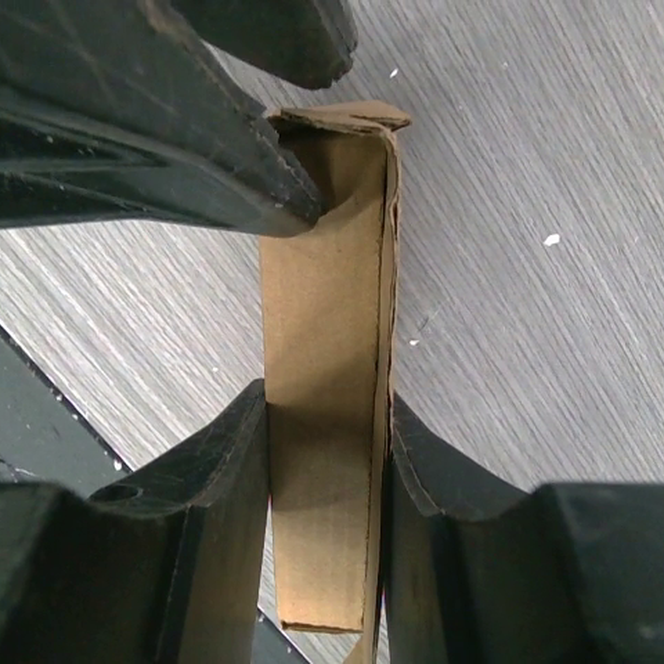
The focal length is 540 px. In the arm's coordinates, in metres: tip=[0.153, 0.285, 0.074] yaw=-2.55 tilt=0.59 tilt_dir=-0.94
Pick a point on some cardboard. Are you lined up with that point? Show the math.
Cardboard: pixel (328, 277)
Where the gripper would land: (322, 396)
Error right in the image ≈ 0.002 m
Error up in the image ≈ 0.039 m
Image right, in the arm's axes = (cos(yaw), sin(yaw)) = (cos(-2.55), sin(-2.55)) = (-0.830, -0.558)
Image up, in the arm's axes = (-sin(yaw), cos(yaw)) = (0.558, -0.830)
Move = error right * image right + error up * image up = 0.002 * (-0.830, -0.558) + 0.039 * (0.558, -0.830) = (0.020, -0.033) m
New position = tip + move = (0.153, 0.285) + (0.020, -0.033) = (0.173, 0.252) m
Distance to move = sqrt(0.020^2 + (-0.033)^2) = 0.039 m
Lined up (within 0.02 m)? 0.039 >= 0.02, so no
